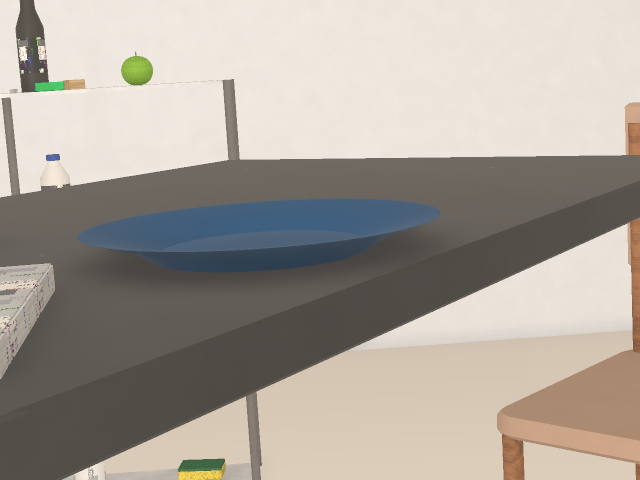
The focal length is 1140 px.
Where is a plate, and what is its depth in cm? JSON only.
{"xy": [259, 233], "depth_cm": 72.4}
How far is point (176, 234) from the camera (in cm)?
71.5
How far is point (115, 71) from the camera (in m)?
3.630
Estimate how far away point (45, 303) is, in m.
0.552
